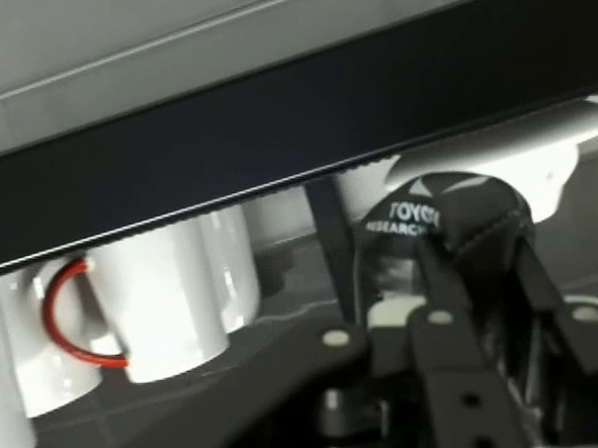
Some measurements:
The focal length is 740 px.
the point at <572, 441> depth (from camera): 12.0cm
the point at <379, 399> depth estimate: 12.2cm
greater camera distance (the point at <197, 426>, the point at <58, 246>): the point at <58, 246>
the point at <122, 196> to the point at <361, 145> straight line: 10.4cm
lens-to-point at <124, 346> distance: 51.5cm
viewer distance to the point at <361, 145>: 29.8cm
